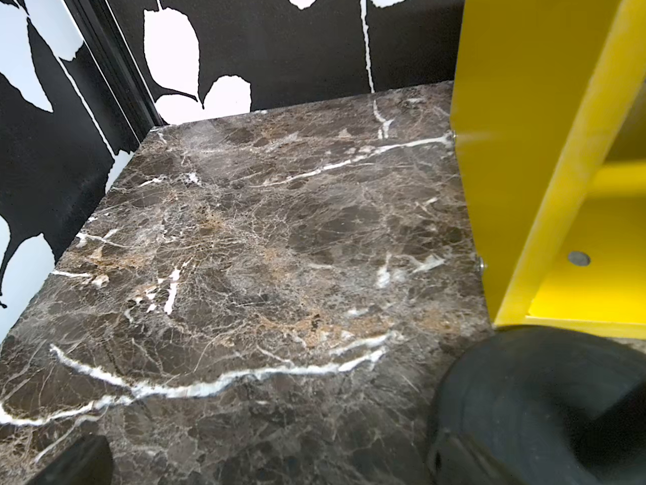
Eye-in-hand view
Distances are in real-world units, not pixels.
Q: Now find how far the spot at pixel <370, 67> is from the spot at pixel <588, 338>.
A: 32.4cm
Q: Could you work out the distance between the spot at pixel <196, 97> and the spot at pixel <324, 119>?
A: 18.0cm
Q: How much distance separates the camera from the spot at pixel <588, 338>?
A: 16.7cm
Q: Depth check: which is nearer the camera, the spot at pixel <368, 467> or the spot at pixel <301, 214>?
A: the spot at pixel <368, 467>
